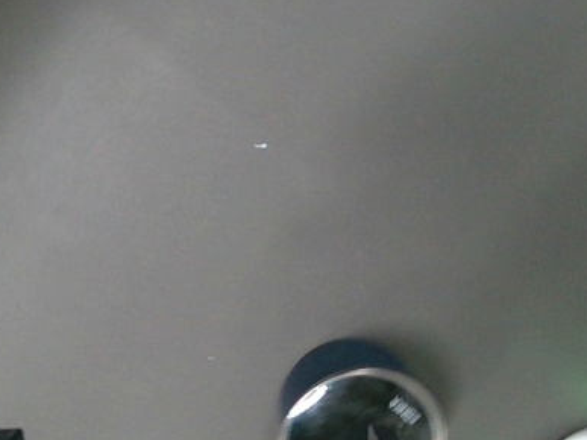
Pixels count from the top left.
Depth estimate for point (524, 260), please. 67.1 centimeters
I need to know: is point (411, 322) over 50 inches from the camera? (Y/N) N
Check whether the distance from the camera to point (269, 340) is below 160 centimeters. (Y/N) Y
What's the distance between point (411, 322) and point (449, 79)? 26.5 centimeters
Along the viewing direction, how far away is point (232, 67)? 59.2 centimeters
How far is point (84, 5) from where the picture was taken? 56.3 centimeters
